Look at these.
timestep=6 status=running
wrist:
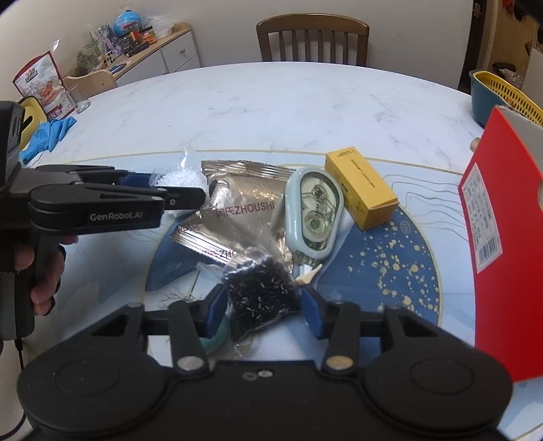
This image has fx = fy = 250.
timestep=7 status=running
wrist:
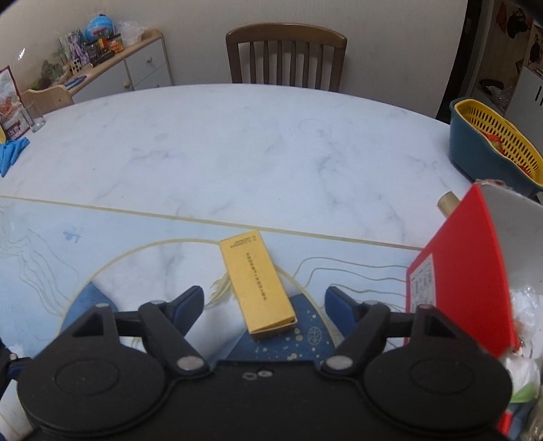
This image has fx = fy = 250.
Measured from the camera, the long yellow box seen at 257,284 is 15.9 cm away.
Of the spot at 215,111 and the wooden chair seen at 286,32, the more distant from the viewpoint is the wooden chair seen at 286,32.
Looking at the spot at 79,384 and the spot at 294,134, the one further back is the spot at 294,134.
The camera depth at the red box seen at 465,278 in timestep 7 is 10.3 cm.
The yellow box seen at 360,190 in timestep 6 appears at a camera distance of 18.7 cm.
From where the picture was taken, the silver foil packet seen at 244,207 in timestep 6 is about 19.1 cm away.
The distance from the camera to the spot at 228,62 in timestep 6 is 101.2 cm.
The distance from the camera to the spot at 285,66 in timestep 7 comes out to 86.9 cm.
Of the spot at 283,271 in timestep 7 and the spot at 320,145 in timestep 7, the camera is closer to the spot at 283,271 in timestep 7.
